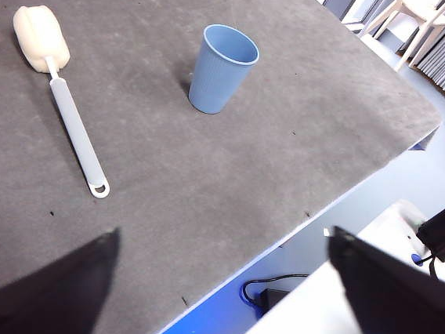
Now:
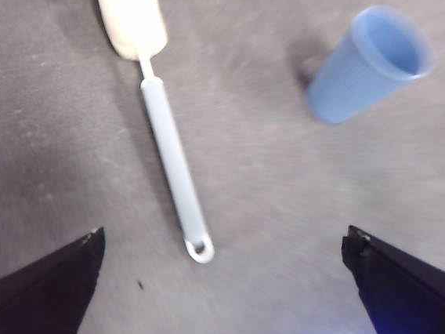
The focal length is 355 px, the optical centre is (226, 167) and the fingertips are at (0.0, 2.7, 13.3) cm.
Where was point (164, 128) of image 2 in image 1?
[69, 110]
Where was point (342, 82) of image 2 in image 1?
[205, 75]
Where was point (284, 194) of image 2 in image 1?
[171, 157]
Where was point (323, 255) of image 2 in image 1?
[203, 195]
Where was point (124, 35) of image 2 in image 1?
[34, 50]
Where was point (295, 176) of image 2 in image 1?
[180, 146]
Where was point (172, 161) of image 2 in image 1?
[76, 132]
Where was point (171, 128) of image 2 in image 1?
[74, 110]
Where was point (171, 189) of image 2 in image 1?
[75, 151]
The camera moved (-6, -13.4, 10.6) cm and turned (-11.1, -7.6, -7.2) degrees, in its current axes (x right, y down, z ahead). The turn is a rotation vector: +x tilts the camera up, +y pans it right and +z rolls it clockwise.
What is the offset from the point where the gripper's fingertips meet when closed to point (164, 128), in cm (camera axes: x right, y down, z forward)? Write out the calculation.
Match in image 1: (69, 110)
Lens distortion: small
With the camera's turn undone = (69, 110) rotated by (11.1, 7.6, 7.2) degrees = (128, 24)
Shift in y = 24 - 128 = -104 px
Pixels from centre = 24 - 167 = -143 px
Depth = (focal length · move down - pixels from centre · move ahead) / shift = (355 · (-13.4) - (-143) · 10.6) / (-104) = (-4757 - (-1515.8)) / (-104) = -3241.2 / (-104) = 31.2 cm
Right of the camera = (x - centre x) · depth / focal length = (164 - 226) · 31.2 / 355 = -5.4 cm
Down from the camera = (y - centre y) · depth / focal length = (128 - 167) · 31.2 / 355 = -3.4 cm
From the fingertips = (right, down, depth) - fingertips = (-5.4, -3.4, 31.2) - (0.0, 2.7, 13.3) = (-5.4, -6.1, 17.9) cm
Would the fingertips close on that exact spot? no
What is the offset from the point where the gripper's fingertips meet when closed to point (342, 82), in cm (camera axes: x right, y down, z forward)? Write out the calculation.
Match in image 1: (205, 75)
Lens distortion: small
With the camera's turn undone = (205, 75) rotated by (11.1, 7.6, 7.2) degrees = (270, -3)
Shift in y = -3 - 82 = -85 px
Pixels from centre = -3 - 167 = -170 px
Depth = (focal length · move down - pixels from centre · move ahead) / shift = (355 · (-13.4) - (-170) · 10.6) / (-85) = (-4757 - (-1802)) / (-85) = -2955 / (-85) = 34.8 cm
Right of the camera = (x - centre x) · depth / focal length = (342 - 226) · 34.8 / 355 = 11.4 cm
Down from the camera = (y - centre y) · depth / focal length = (82 - 167) · 34.8 / 355 = -8.3 cm
From the fingertips = (right, down, depth) - fingertips = (11.4, -8.3, 34.8) - (0.0, 2.7, 13.3) = (11.4, -11.0, 21.5) cm
Would the fingertips close on that exact spot? no
